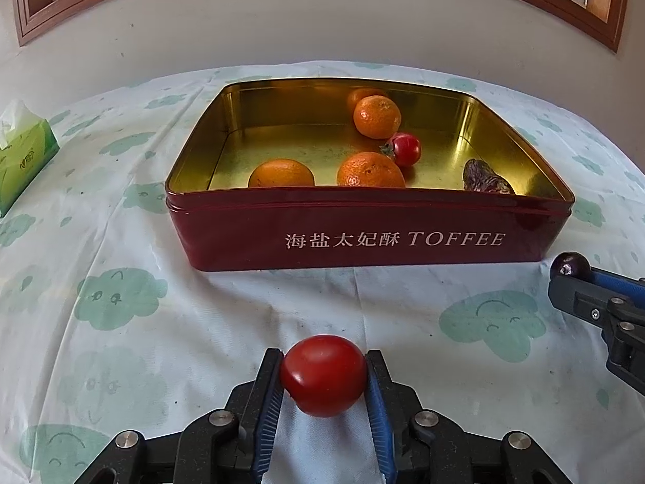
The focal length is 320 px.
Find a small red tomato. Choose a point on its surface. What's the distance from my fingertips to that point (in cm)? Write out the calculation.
Where the fingertips would meet: pixel (322, 358), depth ≈ 13.1 cm
Small red tomato: pixel (324, 367), depth ≈ 10.1 cm
Ahead = object depth − fingertip depth = 10.1 − 13.1 = -3.0 cm
Right of the fingertips ≈ 0.1 cm
Down from the fingertips ≈ -0.4 cm
Total distance = √(ahead² + right² + down²) = √((-3.0)² + 0.1² + (-0.4)²) = 3.0 cm
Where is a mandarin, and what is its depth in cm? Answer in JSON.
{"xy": [364, 168], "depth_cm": 17.0}
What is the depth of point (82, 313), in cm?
14.4
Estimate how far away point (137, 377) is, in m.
0.125
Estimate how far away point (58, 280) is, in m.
0.158
